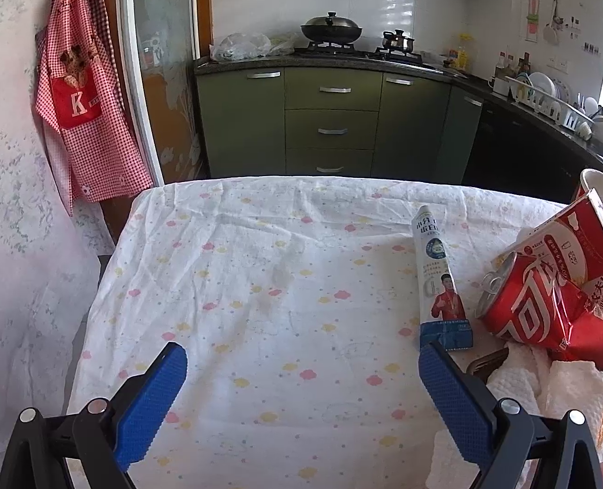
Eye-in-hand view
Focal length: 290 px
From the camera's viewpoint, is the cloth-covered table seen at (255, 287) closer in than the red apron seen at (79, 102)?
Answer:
Yes
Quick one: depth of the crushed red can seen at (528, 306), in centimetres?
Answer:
12.4cm
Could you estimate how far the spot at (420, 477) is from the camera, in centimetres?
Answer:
10.6cm
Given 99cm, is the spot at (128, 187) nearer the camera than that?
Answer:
Yes
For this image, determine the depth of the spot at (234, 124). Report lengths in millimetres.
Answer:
1253mm
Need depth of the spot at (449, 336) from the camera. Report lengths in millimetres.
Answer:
164mm
